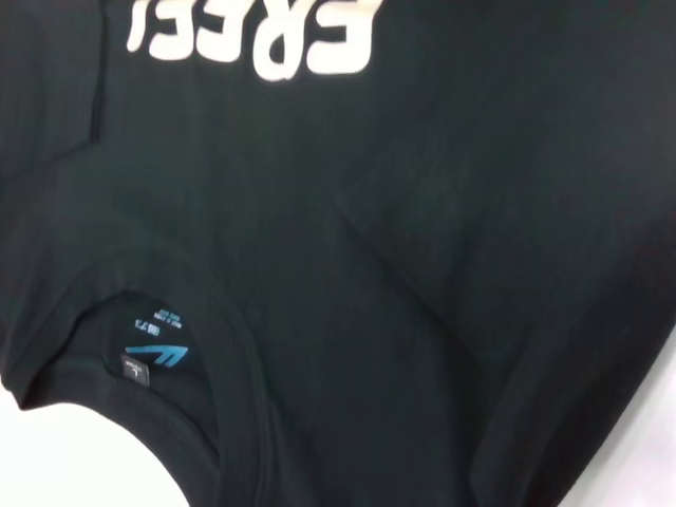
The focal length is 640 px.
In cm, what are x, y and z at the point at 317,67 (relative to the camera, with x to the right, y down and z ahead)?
(-1.2, -8.5, 28.8)

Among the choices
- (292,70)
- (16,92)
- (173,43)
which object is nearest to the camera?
(292,70)

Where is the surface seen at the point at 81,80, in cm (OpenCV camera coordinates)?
(-16.0, -10.7, 39.5)

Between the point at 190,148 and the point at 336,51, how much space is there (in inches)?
3.95

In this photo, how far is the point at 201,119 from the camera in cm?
33.0

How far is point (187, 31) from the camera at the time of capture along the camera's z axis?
13.34 inches

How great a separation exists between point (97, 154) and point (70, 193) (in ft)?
0.10

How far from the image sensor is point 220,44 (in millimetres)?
322

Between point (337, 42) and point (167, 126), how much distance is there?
0.12 m

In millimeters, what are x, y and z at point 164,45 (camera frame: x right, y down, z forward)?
(-97, -113, 349)

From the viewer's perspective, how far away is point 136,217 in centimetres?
36.1

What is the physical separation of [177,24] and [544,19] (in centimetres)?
20.0

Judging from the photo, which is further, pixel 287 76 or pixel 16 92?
pixel 16 92

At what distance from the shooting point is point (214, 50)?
1.063 ft

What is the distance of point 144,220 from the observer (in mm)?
357

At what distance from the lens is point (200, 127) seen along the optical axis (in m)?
0.33

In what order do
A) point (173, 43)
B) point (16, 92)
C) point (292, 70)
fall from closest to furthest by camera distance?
1. point (292, 70)
2. point (173, 43)
3. point (16, 92)

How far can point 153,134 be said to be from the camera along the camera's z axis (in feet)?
1.16

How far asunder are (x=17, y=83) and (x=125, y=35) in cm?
10.6

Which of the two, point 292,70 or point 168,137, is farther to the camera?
point 168,137

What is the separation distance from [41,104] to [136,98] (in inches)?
3.72

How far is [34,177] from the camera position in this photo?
413 mm
